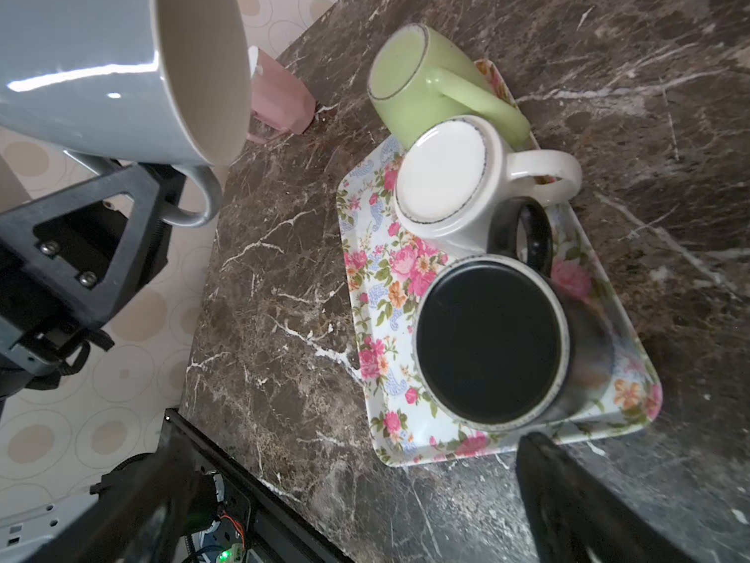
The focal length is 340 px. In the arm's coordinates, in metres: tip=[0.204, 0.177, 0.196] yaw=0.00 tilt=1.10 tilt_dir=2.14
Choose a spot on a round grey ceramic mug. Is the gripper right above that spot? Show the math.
Round grey ceramic mug: pixel (51, 63)
Going straight down, the gripper lands at: (493, 433)
Offset right in the picture ≈ -0.053 m
Offset up in the picture ≈ 0.113 m
Picture right, in the arm's axes = (cos(yaw), sin(yaw)) = (cos(0.00), sin(0.00)) = (1.000, 0.000)
Picture up, in the arm's axes = (-sin(yaw), cos(yaw)) = (0.000, 1.000)
Move = offset right × picture right + offset up × picture up = -0.053 × (1.000, 0.000) + 0.113 × (0.000, 1.000) = (-0.053, 0.113) m
New position = tip + move = (0.204, 0.177) + (-0.053, 0.113) = (0.151, 0.290) m
Length of the move = √((-0.053)² + 0.113²) = 0.125 m
Lined up (within 0.02 m)? 0.125 ≥ 0.02, so no
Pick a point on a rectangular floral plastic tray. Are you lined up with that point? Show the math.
Rectangular floral plastic tray: pixel (377, 254)
Going straight down, the gripper lands at: (493, 433)
Offset right in the picture ≈ -0.149 m
Offset up in the picture ≈ 0.153 m
Picture right, in the arm's axes = (cos(yaw), sin(yaw)) = (cos(0.00), sin(0.00)) = (1.000, 0.000)
Picture up, in the arm's axes = (-sin(yaw), cos(yaw)) = (0.000, 1.000)
Move = offset right × picture right + offset up × picture up = -0.149 × (1.000, 0.000) + 0.153 × (0.000, 1.000) = (-0.149, 0.153) m
New position = tip + move = (0.204, 0.177) + (-0.149, 0.153) = (0.055, 0.330) m
Length of the move = √((-0.149)² + 0.153²) = 0.214 m
Lined up (within 0.02 m)? 0.214 ≥ 0.02, so no
